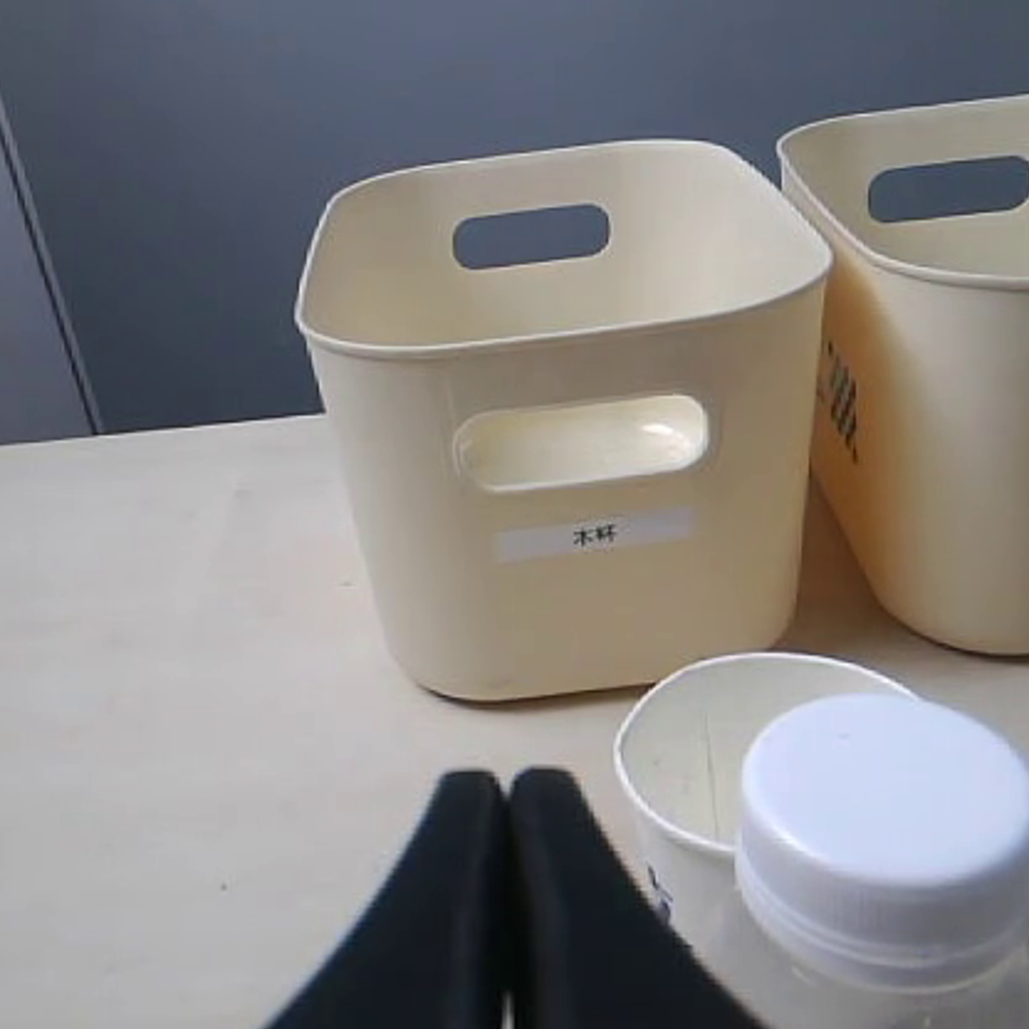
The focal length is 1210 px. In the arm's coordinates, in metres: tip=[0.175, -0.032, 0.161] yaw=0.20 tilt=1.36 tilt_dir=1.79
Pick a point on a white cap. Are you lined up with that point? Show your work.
White cap: pixel (891, 829)
Where the gripper would land if it went straight down: below the picture
Offset right in the picture ≈ 0.064 m
Offset up in the picture ≈ 0.075 m
Picture right, in the arm's axes = (cos(yaw), sin(yaw)) = (cos(0.20), sin(0.20)) = (0.980, 0.199)
Picture up, in the arm's axes = (-sin(yaw), cos(yaw)) = (-0.199, 0.980)
Move = offset right × picture right + offset up × picture up = 0.064 × (0.980, 0.199) + 0.075 × (-0.199, 0.980) = (0.048, 0.086) m
New position = tip + move = (0.175, -0.032) + (0.048, 0.086) = (0.223, 0.054) m
Length of the move = √(0.048² + 0.086²) = 0.098 m
Lined up (within 0.02 m)? 0.098 ≥ 0.02, so no
